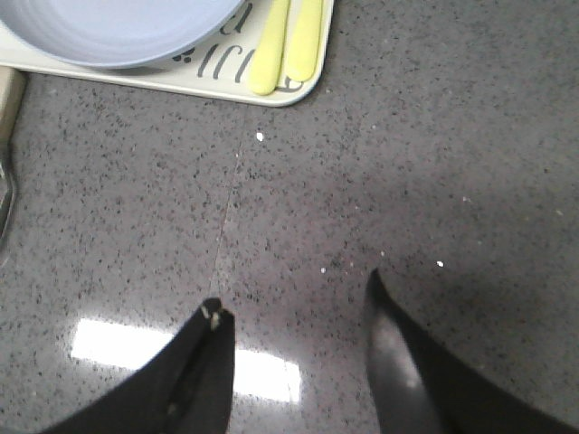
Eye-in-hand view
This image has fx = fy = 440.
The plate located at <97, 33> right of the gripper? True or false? False
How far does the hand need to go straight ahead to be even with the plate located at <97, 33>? Around 277 mm to go.
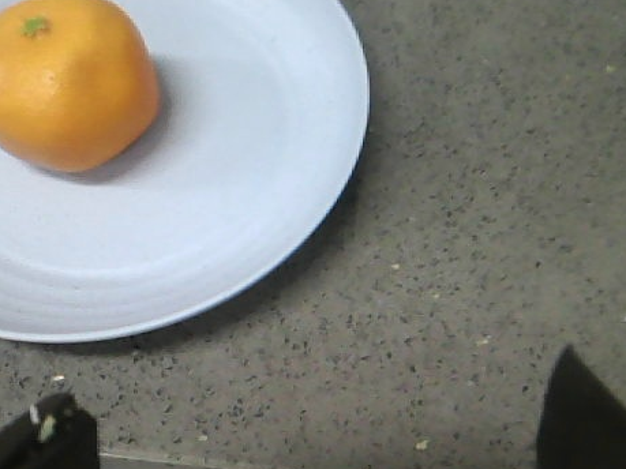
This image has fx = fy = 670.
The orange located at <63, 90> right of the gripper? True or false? False
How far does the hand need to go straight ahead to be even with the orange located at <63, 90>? Around 155 mm to go.
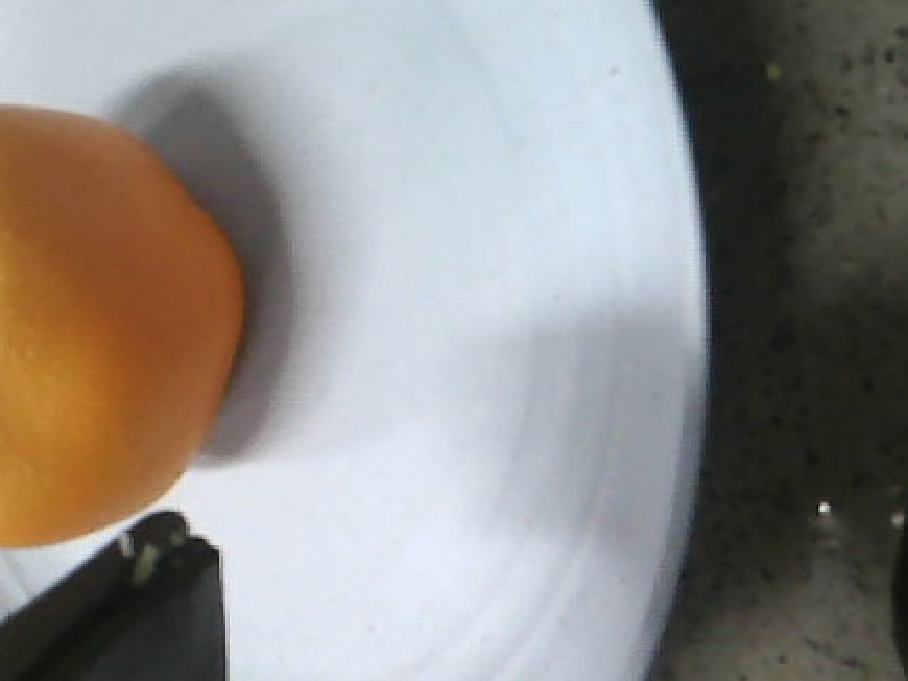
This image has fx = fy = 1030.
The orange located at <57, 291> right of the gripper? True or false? False
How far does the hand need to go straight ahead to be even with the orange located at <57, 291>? Around 52 mm to go.
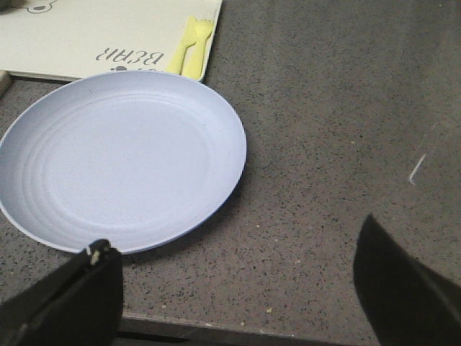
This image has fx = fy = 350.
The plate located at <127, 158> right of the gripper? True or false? False
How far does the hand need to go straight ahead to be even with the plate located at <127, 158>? Around 241 mm to go.
